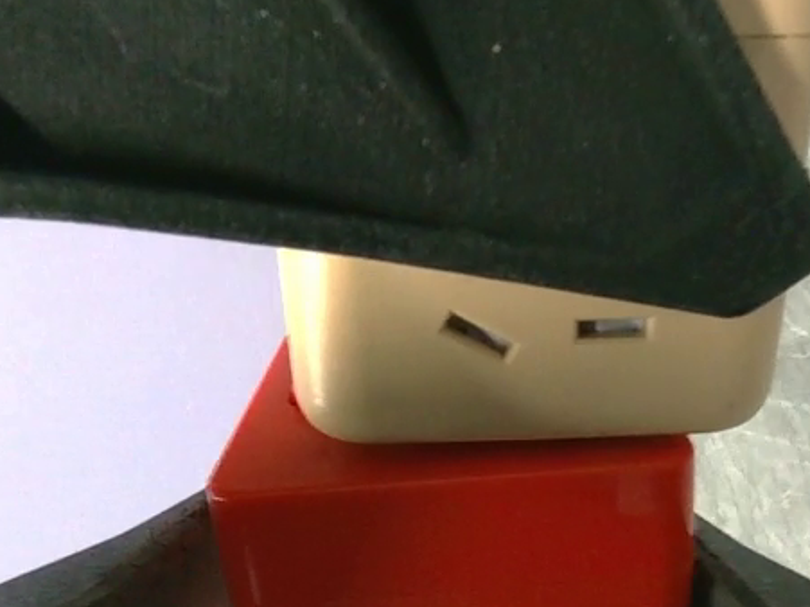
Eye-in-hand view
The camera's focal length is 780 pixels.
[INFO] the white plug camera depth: 84 millimetres.
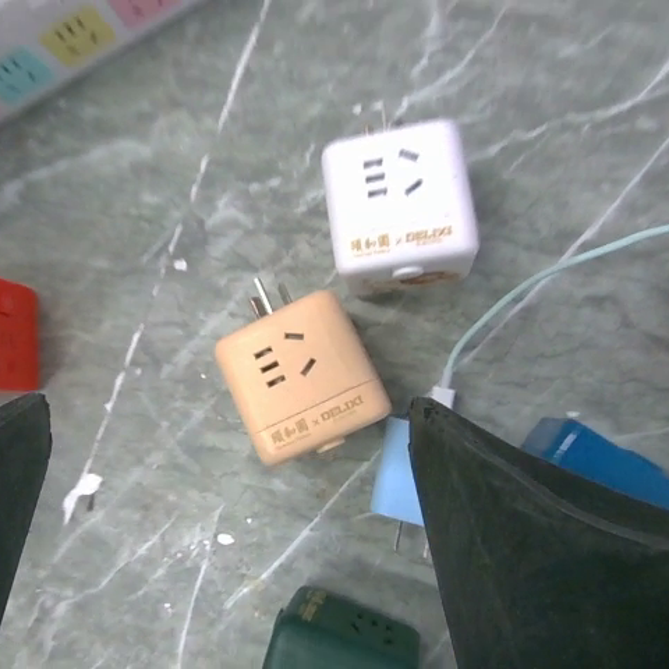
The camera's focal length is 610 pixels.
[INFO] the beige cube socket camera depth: 245 millimetres.
